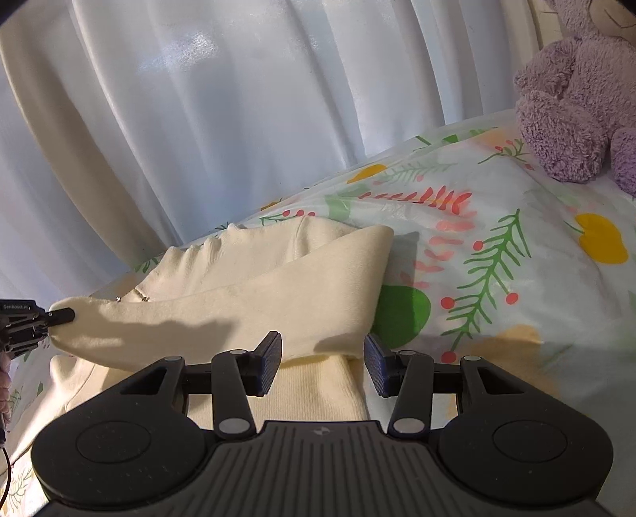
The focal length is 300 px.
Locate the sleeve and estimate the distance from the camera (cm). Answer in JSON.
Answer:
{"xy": [254, 306], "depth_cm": 22.7}

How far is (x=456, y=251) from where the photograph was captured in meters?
0.229

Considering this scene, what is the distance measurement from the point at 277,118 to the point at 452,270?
0.345m

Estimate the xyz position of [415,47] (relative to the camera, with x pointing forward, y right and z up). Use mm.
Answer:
(340, 142, 336)

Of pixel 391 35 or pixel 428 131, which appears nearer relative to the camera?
pixel 391 35

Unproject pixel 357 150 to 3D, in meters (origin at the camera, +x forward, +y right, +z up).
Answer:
(0.464, 0.058, 0.197)

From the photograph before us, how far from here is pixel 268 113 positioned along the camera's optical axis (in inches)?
15.82

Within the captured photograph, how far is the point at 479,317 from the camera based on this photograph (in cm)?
18.0

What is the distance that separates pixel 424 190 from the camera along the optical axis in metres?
0.306

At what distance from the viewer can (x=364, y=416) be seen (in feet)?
0.524

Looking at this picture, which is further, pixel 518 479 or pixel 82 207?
pixel 82 207

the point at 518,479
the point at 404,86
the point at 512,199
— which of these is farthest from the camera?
the point at 404,86

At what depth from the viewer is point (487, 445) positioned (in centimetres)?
4.6

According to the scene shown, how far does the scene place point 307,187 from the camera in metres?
0.498

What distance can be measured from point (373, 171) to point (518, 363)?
0.341 metres

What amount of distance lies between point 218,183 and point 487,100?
1.654 ft

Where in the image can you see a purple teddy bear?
(576, 88)

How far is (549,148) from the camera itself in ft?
0.683

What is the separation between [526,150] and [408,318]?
0.279m
